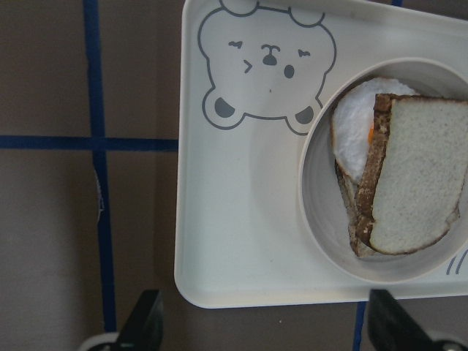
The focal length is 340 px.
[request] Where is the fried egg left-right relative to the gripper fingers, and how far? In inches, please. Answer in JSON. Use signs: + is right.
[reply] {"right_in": 3.1}
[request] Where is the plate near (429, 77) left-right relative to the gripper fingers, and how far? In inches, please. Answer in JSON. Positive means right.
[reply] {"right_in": 5.7}
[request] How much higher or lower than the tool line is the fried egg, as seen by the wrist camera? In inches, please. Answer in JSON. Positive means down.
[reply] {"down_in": -3.7}
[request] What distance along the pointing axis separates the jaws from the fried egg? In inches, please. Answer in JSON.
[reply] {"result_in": 4.5}
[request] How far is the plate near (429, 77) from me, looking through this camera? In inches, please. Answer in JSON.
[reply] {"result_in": 10.8}
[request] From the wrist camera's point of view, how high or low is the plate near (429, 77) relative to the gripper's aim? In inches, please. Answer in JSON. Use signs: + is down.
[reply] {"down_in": -4.9}
